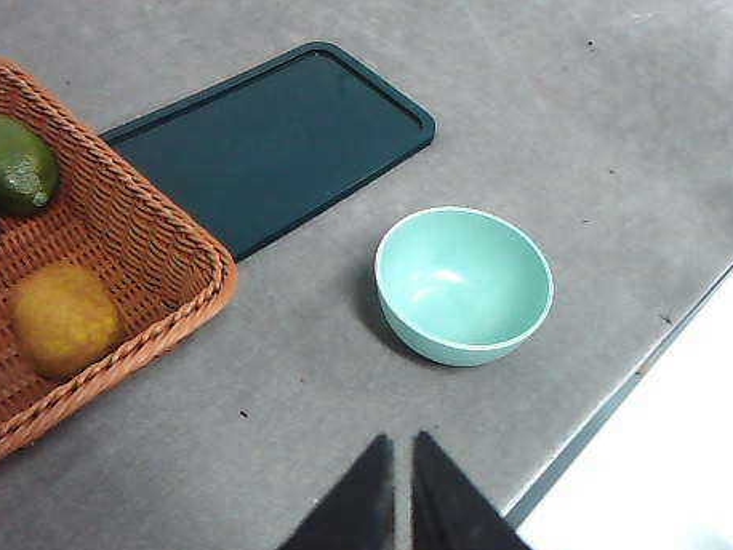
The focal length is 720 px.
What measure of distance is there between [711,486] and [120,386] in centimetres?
37.9

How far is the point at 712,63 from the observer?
2.527ft

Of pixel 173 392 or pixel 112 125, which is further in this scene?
pixel 112 125

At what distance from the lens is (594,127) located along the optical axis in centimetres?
67.8

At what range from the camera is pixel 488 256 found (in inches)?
20.36

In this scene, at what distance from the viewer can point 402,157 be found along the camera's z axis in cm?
61.7

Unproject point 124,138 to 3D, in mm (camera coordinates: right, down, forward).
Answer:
(-193, -109, 594)

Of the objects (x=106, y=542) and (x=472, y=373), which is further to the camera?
(x=472, y=373)

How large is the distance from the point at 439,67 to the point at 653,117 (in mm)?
215

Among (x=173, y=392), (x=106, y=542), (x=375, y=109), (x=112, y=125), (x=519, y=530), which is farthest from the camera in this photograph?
(x=375, y=109)

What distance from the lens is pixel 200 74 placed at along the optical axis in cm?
66.0

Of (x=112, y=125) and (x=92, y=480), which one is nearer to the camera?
(x=92, y=480)

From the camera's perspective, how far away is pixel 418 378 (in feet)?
1.594

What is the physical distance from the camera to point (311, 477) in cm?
43.4

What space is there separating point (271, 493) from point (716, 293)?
37.8cm

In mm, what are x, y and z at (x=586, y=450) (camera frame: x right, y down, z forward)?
(143, 114, 466)

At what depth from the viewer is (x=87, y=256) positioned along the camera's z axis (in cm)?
51.1

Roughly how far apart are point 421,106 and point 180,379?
0.345 metres

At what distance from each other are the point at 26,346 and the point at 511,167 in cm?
40.2

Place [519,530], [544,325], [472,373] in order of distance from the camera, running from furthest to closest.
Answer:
[544,325]
[472,373]
[519,530]

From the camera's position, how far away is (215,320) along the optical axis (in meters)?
0.496

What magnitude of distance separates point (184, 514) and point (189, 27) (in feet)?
1.551

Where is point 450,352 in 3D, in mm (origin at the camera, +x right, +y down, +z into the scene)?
(54, 50, 462)
